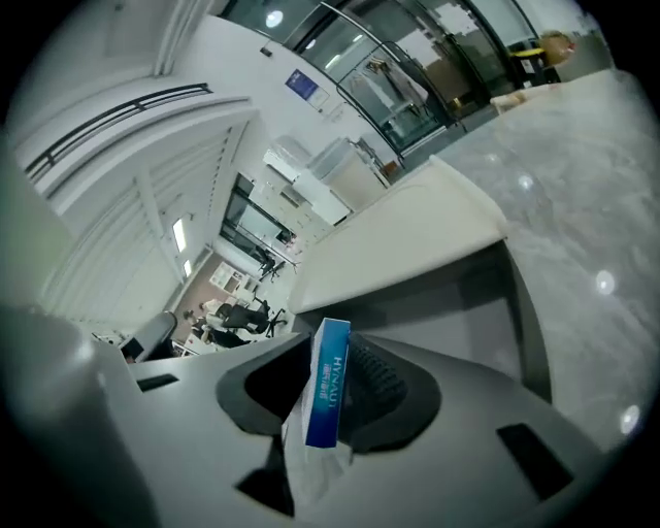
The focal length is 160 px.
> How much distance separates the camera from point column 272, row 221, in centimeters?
Approximately 394.0 centimeters.
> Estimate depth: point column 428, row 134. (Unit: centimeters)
Approximately 175.1 centimeters.
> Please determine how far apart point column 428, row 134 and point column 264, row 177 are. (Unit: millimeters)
Approximately 2716 millimeters.
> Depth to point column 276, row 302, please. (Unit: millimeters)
Approximately 3408 millimeters.
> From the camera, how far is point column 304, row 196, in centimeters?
Approximately 241.5 centimeters.
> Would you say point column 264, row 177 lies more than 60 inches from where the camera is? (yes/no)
Yes.
